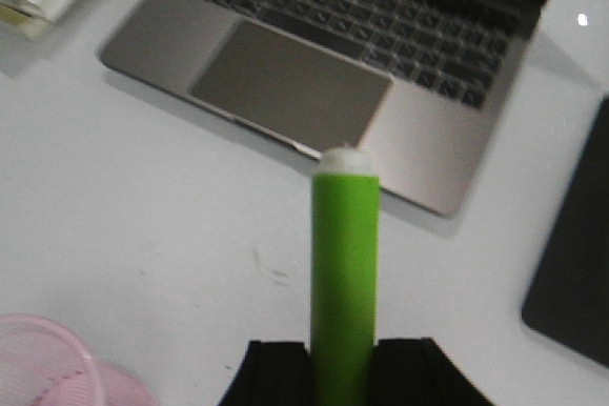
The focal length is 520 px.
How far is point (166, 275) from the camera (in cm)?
35.1
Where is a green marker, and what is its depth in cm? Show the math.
Location: (344, 216)
Opposite edges: (311, 326), (373, 327)
Size in pixels = √((373 − 311)² + (327 − 326)²) = 62 px
Actual size ≈ 1.3 cm
Depth = focal length × actual size / size in pixels = 520 × 1.3 / 62 = 10.9 cm
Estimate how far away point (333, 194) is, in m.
0.103
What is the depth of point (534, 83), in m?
0.425
